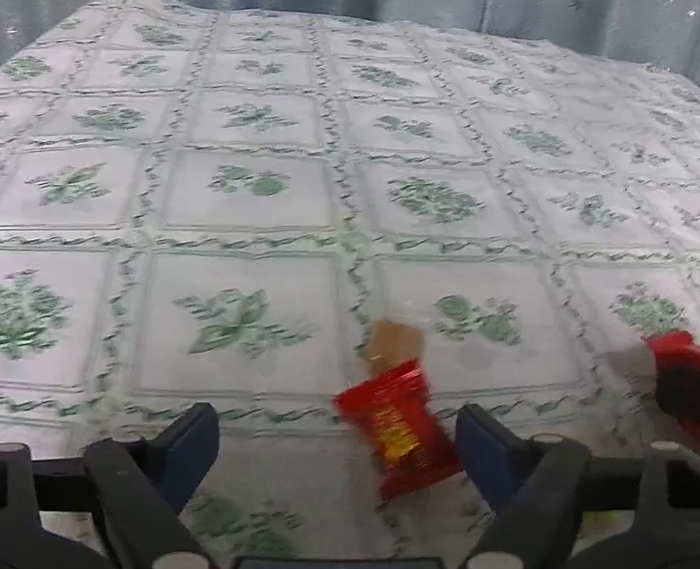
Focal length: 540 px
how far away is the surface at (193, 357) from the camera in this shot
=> roughly 20.1 centimeters
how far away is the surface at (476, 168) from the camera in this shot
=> roughly 32.6 centimeters
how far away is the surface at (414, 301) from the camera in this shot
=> roughly 23.7 centimeters
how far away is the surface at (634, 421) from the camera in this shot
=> roughly 20.2 centimeters
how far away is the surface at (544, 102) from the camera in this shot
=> roughly 43.0 centimeters
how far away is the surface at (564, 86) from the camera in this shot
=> roughly 47.5 centimeters
